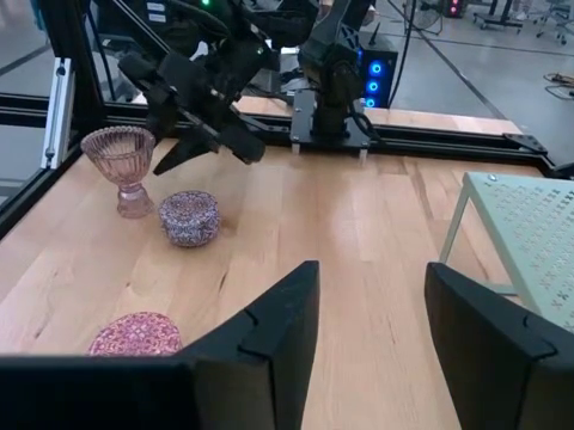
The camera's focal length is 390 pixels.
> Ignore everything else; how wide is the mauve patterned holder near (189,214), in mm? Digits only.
56
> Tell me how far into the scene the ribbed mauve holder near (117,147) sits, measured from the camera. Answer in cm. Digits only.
41.6
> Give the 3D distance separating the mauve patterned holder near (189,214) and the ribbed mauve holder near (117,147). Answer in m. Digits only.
0.110
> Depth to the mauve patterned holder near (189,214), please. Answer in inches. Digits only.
16.0
